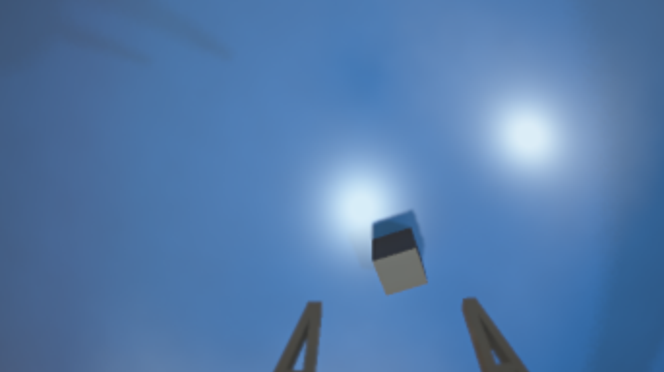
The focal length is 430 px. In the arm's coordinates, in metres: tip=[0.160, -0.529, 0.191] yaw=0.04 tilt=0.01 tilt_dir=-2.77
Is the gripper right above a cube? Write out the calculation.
Cube: pixel (397, 262)
Spot straight below the gripper: (375, 141)
Offset right in the picture ≈ 0.014 m
Offset up in the picture ≈ -0.072 m
Picture right, in the arm's axes = (cos(yaw), sin(yaw)) = (cos(0.04), sin(0.04)) = (0.999, 0.040)
Picture up, in the arm's axes = (-sin(yaw), cos(yaw)) = (-0.040, 0.999)
Move = offset right × picture right + offset up × picture up = 0.014 × (0.999, 0.040) + (-0.072) × (-0.040, 0.999) = (0.017, -0.071) m
New position = tip + move = (0.160, -0.529) + (0.017, -0.071) = (0.177, -0.600) m
Length of the move = √(0.017² + (-0.071)²) = 0.073 m
Lined up (within 0.02 m)? 0.073 ≥ 0.02, so no
